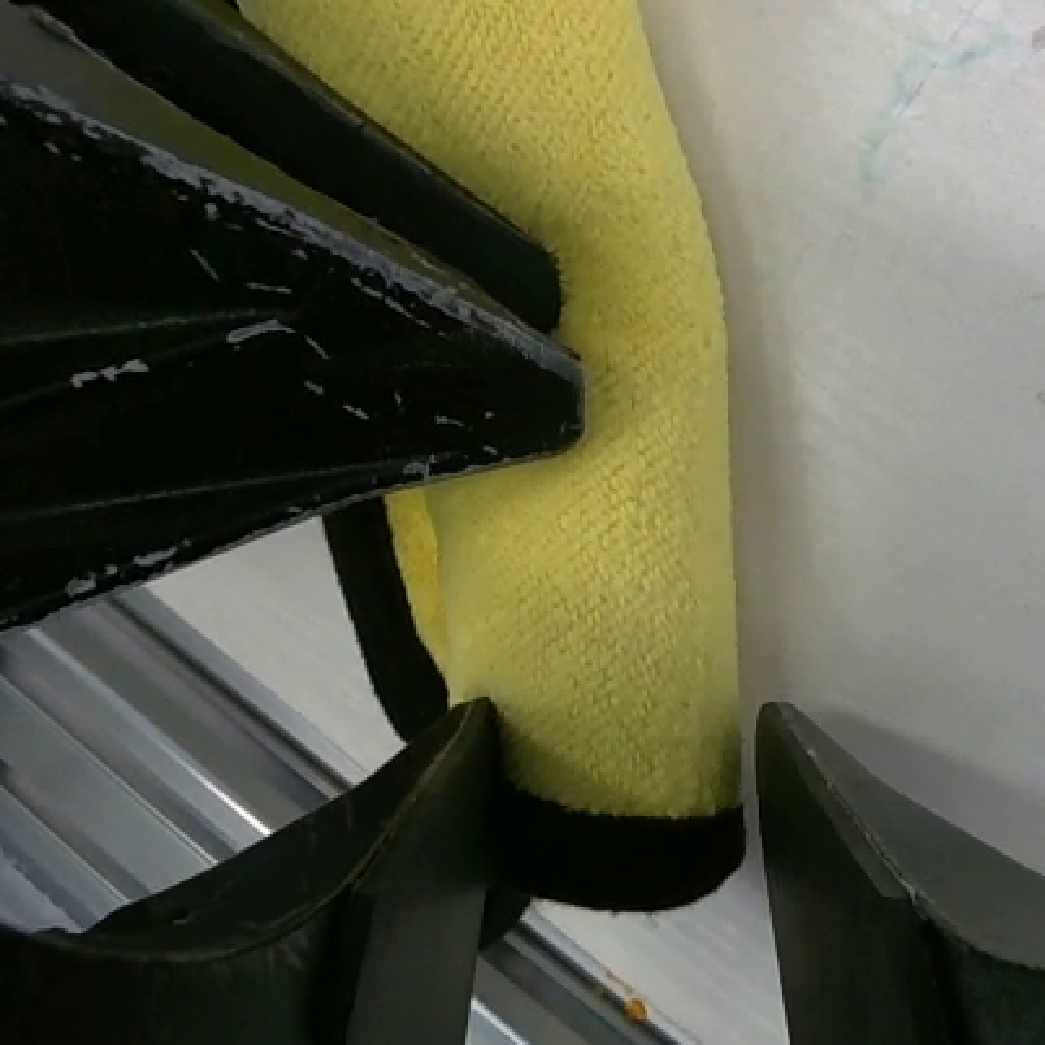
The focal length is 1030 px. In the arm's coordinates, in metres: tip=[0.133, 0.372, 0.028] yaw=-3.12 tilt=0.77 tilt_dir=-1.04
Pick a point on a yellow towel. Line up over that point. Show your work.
Yellow towel: at (570, 580)
Where the gripper would land: (624, 726)
Error right in the picture ≈ -0.003 m
Error up in the picture ≈ 0.023 m
Picture right, in the arm's axes = (cos(yaw), sin(yaw)) = (cos(-3.12), sin(-3.12)) = (-1.000, -0.022)
Picture up, in the arm's axes = (-sin(yaw), cos(yaw)) = (0.022, -1.000)
Move = error right × picture right + error up × picture up = -0.003 × (-1.000, -0.022) + 0.023 × (0.022, -1.000) = (0.004, -0.023) m
Goal = tip + move = (0.133, 0.372) + (0.004, -0.023) = (0.137, 0.349) m
Distance to move = √(0.004² + (-0.023)²) = 0.023 m
Lined up before the move (within 0.02 m)? 0.023 ≥ 0.02, so no
